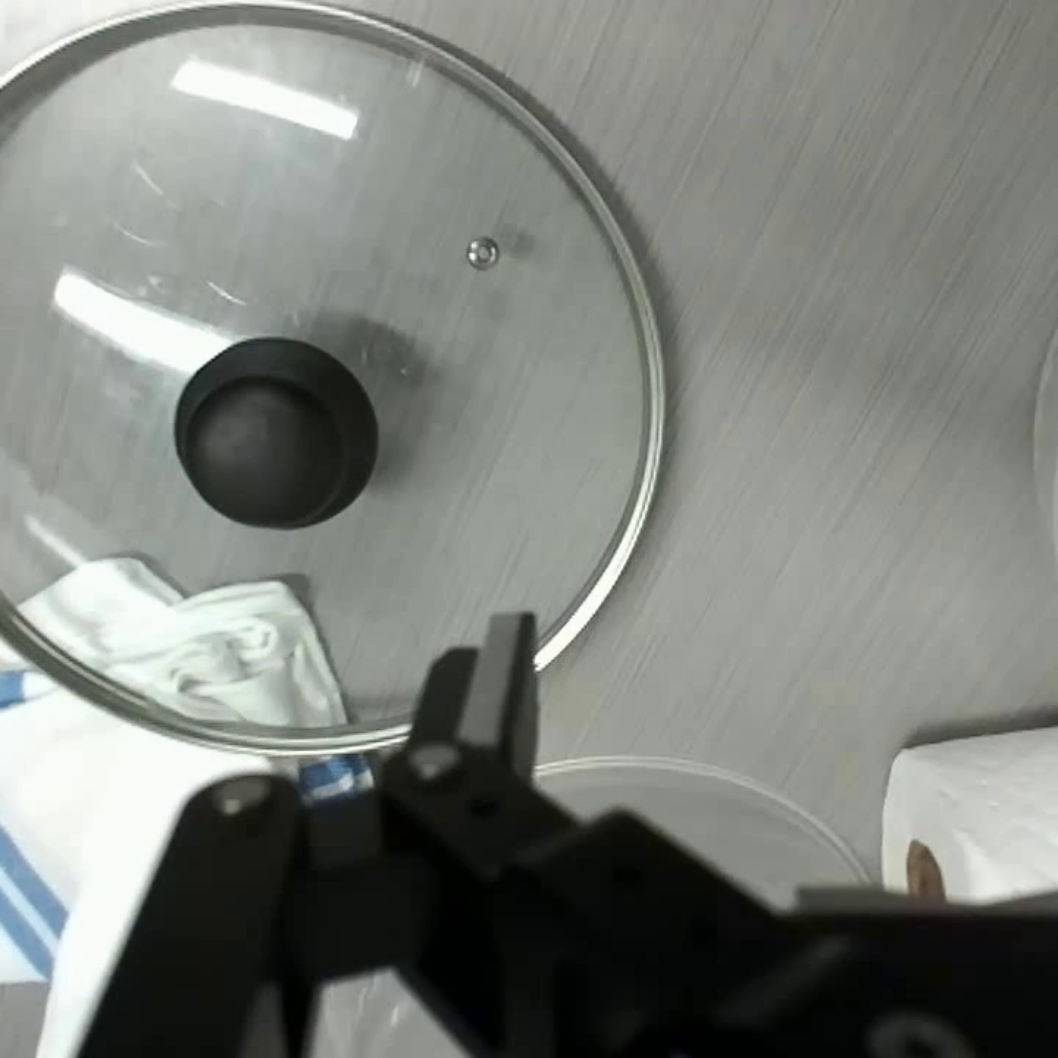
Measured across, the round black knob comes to 5.4 cm.
